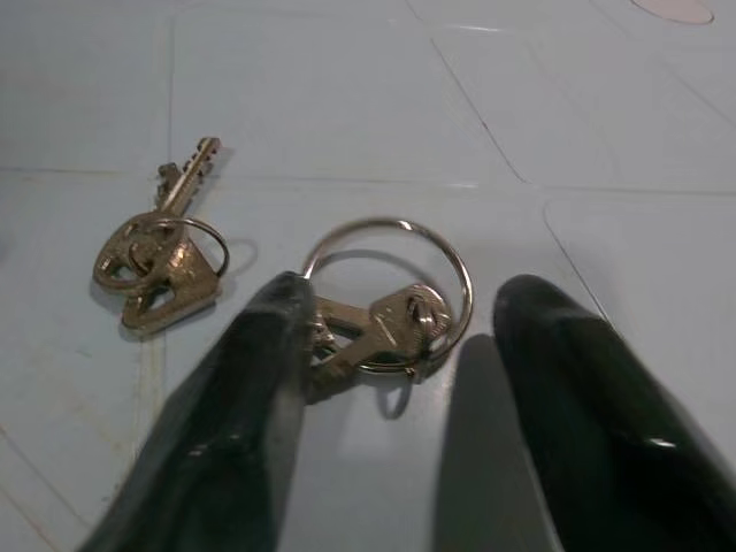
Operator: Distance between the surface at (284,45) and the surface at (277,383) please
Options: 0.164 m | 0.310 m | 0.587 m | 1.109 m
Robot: 0.164 m
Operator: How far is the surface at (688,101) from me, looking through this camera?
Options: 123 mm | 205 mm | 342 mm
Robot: 205 mm
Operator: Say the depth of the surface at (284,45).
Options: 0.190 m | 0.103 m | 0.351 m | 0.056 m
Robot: 0.190 m
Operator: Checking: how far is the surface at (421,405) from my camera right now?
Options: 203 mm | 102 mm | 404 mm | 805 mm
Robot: 102 mm
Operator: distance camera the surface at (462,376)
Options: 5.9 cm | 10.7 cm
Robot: 10.7 cm
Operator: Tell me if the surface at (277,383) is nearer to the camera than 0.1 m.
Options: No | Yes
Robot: Yes
